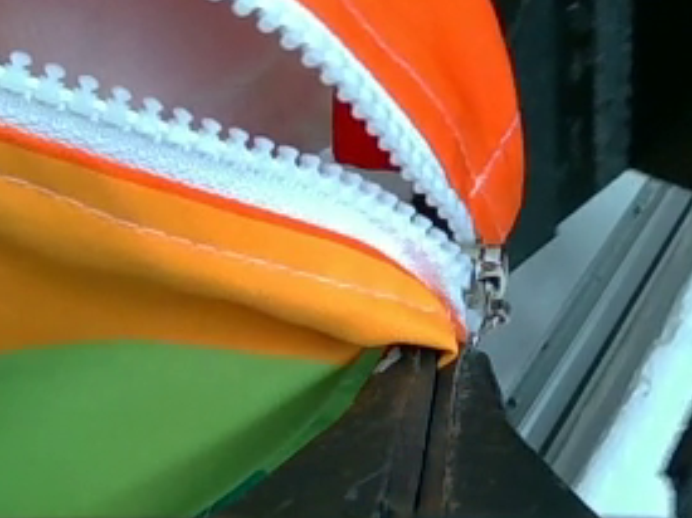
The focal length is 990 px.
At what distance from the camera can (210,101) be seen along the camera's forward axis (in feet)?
0.459

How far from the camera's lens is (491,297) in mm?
151

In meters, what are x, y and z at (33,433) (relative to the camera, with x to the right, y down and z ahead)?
(-0.037, 0.021, 0.126)

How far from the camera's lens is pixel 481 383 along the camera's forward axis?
0.409ft

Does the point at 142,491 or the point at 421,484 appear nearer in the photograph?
the point at 421,484

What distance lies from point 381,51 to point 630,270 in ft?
0.614

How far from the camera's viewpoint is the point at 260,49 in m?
0.137

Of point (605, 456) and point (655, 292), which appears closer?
point (605, 456)

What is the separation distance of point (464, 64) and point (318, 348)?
47mm

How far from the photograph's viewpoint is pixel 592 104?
197 millimetres

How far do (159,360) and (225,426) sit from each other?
1.1cm

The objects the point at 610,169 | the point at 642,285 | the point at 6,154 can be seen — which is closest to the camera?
the point at 6,154

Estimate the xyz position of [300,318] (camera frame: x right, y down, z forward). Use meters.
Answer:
(-0.005, 0.007, 0.123)

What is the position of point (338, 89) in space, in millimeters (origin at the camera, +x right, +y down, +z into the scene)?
(-1, -21, 126)

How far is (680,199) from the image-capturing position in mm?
322

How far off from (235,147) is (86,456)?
0.138 ft

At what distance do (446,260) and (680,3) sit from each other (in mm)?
88

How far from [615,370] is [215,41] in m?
0.180

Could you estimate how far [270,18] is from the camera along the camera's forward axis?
0.386 feet

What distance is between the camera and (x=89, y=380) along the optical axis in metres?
0.125

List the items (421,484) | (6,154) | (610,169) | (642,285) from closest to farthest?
(421,484) → (6,154) → (610,169) → (642,285)

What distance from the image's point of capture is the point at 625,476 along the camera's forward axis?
0.871ft

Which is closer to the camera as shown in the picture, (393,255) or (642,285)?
(393,255)
